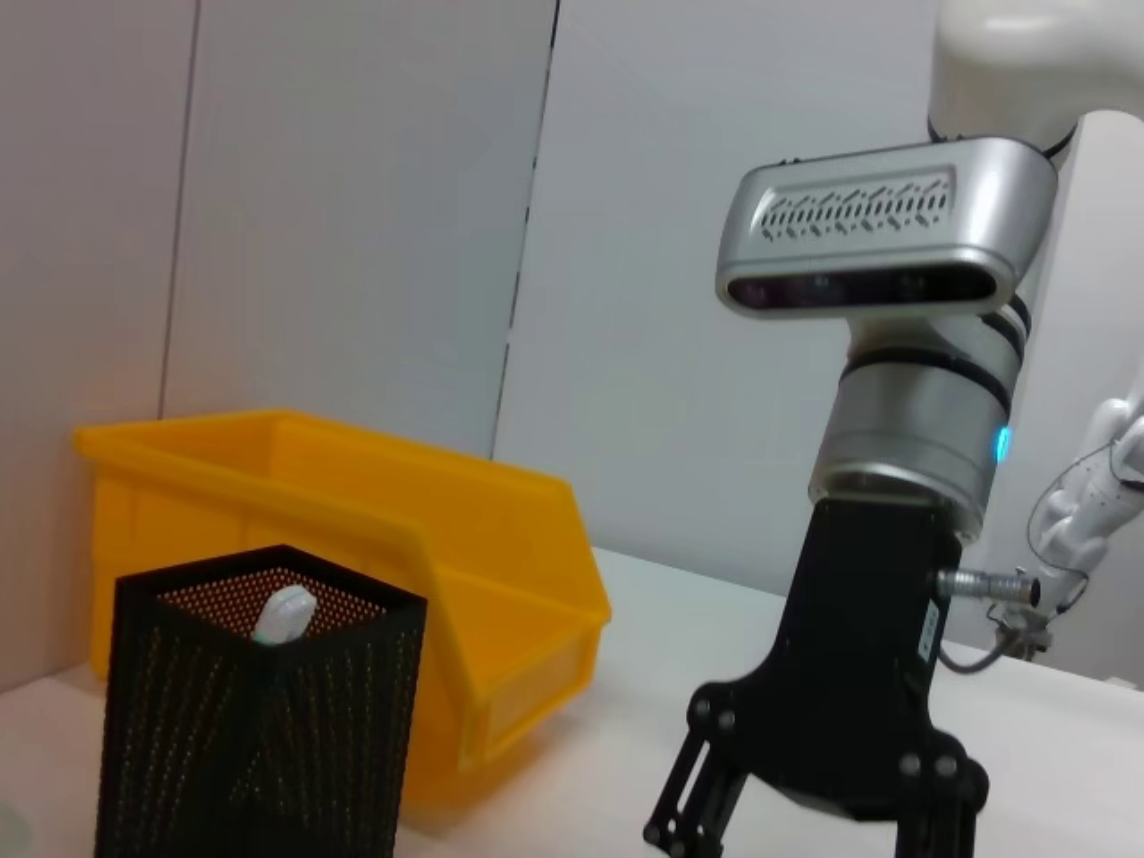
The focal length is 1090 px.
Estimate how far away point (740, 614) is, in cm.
78.6
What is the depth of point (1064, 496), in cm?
198.7
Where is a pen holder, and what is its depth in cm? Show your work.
Position in the image: (247, 749)
Opposite edges: (108, 696), (410, 718)
Apparent span = sqrt((410 - 108)**2 + (718 - 696)**2) = 303 px
Real span ~ 9.6 cm
Distance = focal length * real span / apparent span = 1090 * 9.6 / 303 = 34.5 cm
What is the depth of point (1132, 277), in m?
2.347
